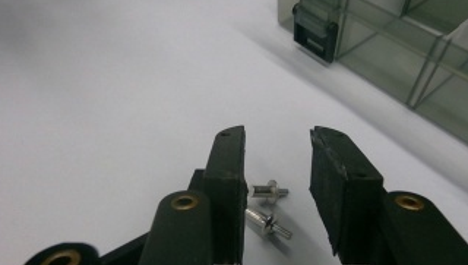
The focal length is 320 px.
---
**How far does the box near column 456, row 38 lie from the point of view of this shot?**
Relative to the camera, the box near column 456, row 38 sits at a depth of 12.1 centimeters.

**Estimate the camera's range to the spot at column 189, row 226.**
The spot at column 189, row 226 has a depth from the camera of 6.2 centimeters.

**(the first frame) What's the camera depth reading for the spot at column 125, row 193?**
Measured from the camera, the spot at column 125, row 193 is 13.7 centimeters away.

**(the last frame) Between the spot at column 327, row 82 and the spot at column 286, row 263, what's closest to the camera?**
When the spot at column 327, row 82 and the spot at column 286, row 263 are compared by distance to the camera, the closer is the spot at column 286, row 263.

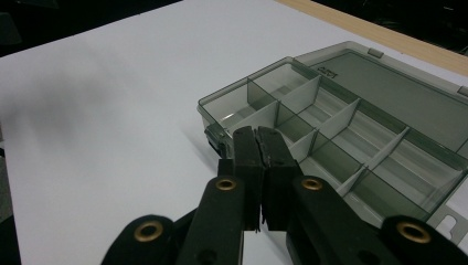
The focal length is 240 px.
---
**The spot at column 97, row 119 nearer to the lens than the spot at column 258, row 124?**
no

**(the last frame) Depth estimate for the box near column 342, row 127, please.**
The estimated depth of the box near column 342, row 127 from the camera is 25.1 centimeters.

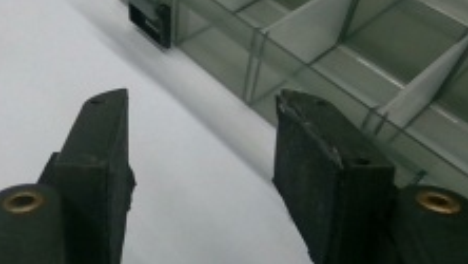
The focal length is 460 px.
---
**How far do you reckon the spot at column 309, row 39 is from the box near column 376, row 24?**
The actual distance between the spot at column 309, row 39 and the box near column 376, row 24 is close to 3.2 centimeters.

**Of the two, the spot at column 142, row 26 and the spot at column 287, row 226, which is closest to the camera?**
Looking at the spot at column 142, row 26 and the spot at column 287, row 226, what sits nearer the lens is the spot at column 287, row 226.

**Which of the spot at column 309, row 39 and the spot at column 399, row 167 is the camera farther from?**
For the spot at column 309, row 39 versus the spot at column 399, row 167, the deeper object is the spot at column 309, row 39.

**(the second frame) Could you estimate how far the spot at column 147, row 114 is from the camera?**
The z-distance from the camera to the spot at column 147, row 114 is 28.9 centimeters.

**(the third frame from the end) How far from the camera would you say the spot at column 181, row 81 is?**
The depth of the spot at column 181, row 81 is 17.6 centimeters.

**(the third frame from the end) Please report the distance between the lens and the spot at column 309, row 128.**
The camera is separated from the spot at column 309, row 128 by 14.8 centimeters.

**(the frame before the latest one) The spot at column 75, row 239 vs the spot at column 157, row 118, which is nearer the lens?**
Checking the spot at column 75, row 239 against the spot at column 157, row 118, the one with less depth is the spot at column 75, row 239.

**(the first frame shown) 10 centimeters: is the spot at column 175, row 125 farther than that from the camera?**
yes

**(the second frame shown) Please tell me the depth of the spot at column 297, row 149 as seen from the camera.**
The spot at column 297, row 149 lies at roughly 20.8 centimeters from the camera.

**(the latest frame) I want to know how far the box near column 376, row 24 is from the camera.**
The camera sees the box near column 376, row 24 at a depth of 20.6 centimeters.

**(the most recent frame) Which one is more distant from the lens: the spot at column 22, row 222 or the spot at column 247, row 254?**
Looking at the spot at column 22, row 222 and the spot at column 247, row 254, the one further back is the spot at column 247, row 254.

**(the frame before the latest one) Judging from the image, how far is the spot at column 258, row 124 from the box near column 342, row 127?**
The vector from the spot at column 258, row 124 to the box near column 342, row 127 has a length of 9.2 centimeters.

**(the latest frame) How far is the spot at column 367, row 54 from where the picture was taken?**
Seen from the camera, the spot at column 367, row 54 lies at a depth of 21.9 centimeters.

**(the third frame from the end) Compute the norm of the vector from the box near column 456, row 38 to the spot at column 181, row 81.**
The box near column 456, row 38 and the spot at column 181, row 81 are 13.0 centimeters apart.

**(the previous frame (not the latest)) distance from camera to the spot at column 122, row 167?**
The camera depth at the spot at column 122, row 167 is 24.1 centimeters.

